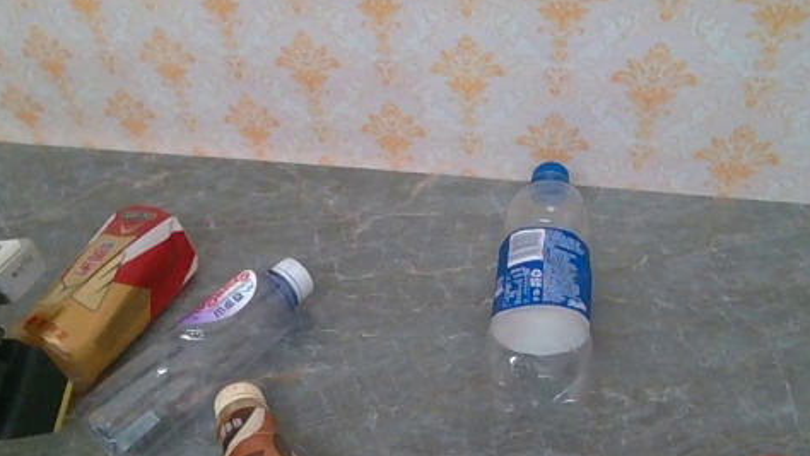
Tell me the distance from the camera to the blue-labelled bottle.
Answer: 0.431 metres
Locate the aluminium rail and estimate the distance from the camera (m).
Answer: There isn't an aluminium rail in this view.
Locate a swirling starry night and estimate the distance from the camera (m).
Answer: I can't answer that: there isn't a swirling starry night in the photo.
